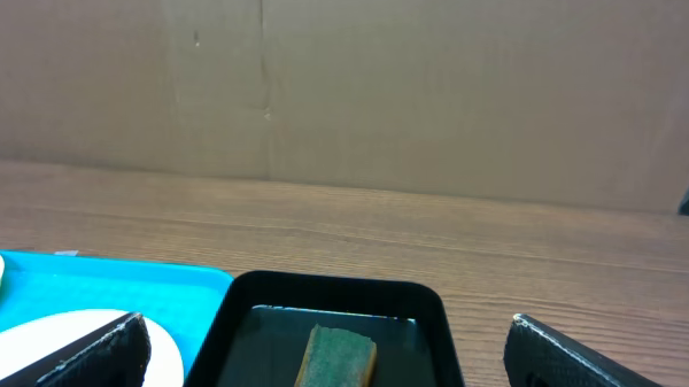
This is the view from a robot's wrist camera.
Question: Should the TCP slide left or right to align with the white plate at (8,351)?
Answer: Left

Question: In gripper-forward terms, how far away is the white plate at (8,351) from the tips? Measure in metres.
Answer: ~0.139 metres

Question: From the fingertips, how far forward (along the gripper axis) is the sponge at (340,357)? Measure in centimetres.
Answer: ~13.3 centimetres

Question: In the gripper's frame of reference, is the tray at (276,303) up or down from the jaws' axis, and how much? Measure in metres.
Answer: 0.173 metres down

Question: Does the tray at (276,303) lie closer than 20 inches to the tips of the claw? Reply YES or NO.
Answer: YES

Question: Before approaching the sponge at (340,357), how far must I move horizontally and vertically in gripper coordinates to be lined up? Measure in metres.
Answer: 0.011 metres to the right and 0.156 metres down

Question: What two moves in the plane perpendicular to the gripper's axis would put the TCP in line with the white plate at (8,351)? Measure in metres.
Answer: 0.249 metres to the left and 0.159 metres down

